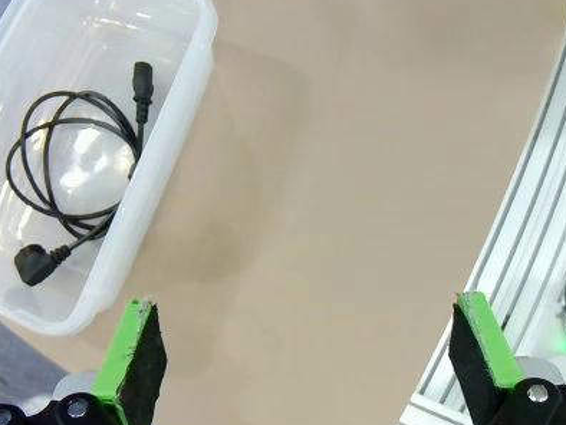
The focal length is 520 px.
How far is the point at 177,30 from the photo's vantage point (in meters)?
0.514

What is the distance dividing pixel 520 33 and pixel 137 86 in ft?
1.374

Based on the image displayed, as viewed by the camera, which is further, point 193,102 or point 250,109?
point 250,109

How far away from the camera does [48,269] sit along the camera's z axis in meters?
0.472

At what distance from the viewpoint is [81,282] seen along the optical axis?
50.3cm

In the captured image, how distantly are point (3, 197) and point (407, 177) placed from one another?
0.427 meters

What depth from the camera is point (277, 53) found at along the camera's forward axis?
0.532 metres

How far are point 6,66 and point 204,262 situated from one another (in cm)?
28.2

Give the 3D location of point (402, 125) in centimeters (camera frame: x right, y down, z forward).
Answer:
(12.1, -8.7, 51.2)

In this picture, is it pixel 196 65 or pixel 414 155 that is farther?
pixel 414 155

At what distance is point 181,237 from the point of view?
512 mm

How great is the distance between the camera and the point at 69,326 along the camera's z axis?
1.300ft

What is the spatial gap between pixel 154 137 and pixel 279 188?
145 millimetres

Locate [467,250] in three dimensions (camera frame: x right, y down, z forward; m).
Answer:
(0.181, 0.039, 0.491)

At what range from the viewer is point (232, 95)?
0.528 m

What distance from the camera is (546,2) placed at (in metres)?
0.520

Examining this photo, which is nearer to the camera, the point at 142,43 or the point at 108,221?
the point at 108,221
